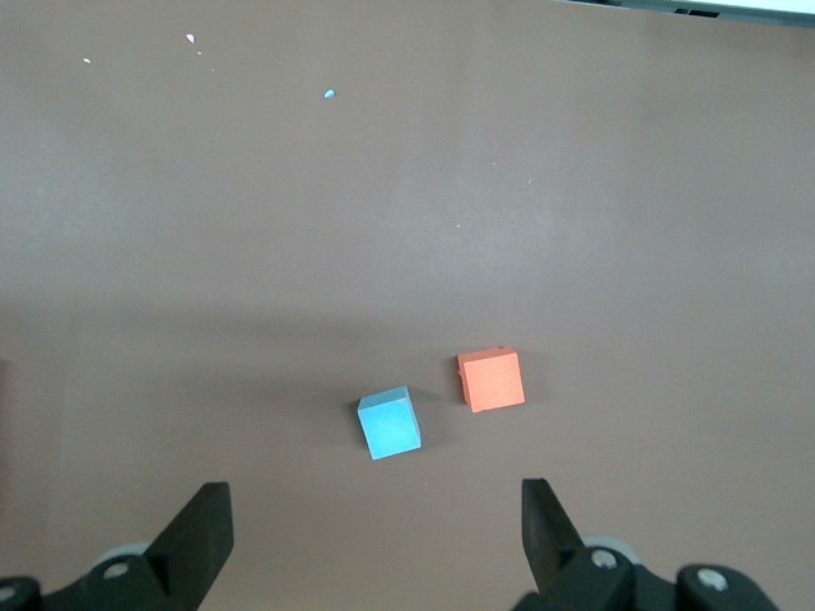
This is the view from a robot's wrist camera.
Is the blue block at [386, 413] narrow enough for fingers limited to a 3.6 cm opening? No
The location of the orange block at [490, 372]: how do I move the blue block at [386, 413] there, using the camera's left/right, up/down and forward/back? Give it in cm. Right: 11.8 cm; up: 4.7 cm; back: 0.4 cm
